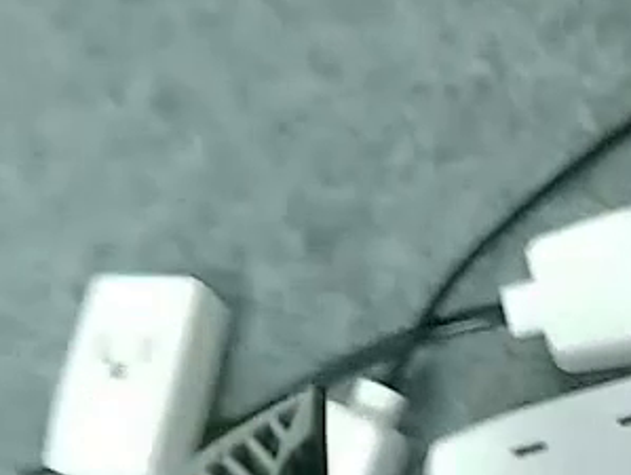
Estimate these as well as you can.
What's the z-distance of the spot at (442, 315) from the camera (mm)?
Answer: 207 mm
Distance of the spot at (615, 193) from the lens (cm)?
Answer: 20.2 cm
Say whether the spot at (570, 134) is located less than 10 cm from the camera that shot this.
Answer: No
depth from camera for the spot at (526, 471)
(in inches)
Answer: 6.6 in
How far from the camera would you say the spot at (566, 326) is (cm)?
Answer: 18.0 cm
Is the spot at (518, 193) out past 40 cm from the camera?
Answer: No
